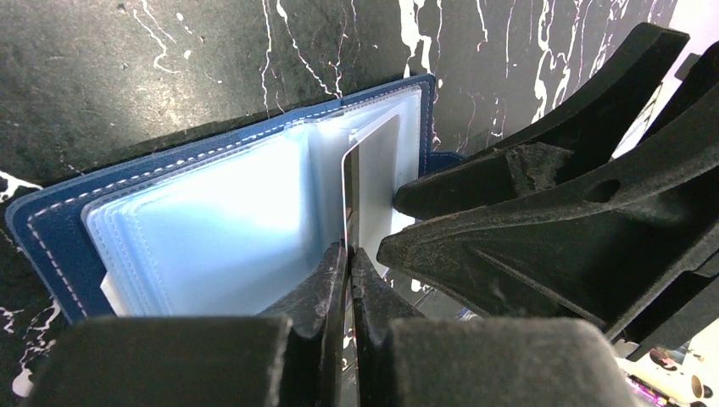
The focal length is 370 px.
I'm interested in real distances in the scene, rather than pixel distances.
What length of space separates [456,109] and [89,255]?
178 millimetres

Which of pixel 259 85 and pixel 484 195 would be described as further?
pixel 484 195

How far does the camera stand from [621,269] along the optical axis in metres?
0.113

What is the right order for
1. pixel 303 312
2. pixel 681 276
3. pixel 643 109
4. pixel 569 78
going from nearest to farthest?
pixel 303 312, pixel 681 276, pixel 643 109, pixel 569 78

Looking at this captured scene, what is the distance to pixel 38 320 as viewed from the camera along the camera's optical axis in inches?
3.85

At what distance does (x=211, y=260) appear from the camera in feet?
0.395

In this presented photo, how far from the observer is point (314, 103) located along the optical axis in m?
0.134

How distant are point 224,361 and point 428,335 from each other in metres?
0.018

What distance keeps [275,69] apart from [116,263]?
7.5 cm

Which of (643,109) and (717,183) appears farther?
(643,109)

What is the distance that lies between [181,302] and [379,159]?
3.69 inches

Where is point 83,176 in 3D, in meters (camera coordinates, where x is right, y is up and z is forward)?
(-0.069, 0.008, 0.092)

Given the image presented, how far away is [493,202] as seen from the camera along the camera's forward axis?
0.543ft

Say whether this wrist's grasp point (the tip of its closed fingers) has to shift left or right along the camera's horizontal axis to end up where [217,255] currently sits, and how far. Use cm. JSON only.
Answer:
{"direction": "left", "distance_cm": 4.3}

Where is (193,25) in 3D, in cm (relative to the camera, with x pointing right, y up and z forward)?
(-4.3, 4.9, 9.8)

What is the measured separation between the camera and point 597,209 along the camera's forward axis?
0.099m

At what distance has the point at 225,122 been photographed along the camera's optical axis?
11.4 centimetres

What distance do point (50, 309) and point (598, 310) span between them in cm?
16.1

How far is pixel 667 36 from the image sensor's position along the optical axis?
122mm

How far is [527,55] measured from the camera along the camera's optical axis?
0.776 feet

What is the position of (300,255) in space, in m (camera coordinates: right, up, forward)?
(-0.021, -0.020, 0.149)

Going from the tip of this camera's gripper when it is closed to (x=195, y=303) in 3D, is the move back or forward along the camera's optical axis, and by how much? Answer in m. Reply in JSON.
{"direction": "back", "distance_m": 0.028}

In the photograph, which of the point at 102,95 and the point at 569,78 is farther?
the point at 569,78

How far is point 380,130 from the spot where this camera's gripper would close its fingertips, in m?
0.052

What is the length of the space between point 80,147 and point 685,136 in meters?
0.150

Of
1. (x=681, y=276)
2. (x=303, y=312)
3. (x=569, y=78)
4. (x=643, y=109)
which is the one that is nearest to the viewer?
(x=303, y=312)

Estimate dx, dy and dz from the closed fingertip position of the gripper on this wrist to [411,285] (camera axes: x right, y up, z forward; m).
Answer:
(0.041, -0.033, 0.090)
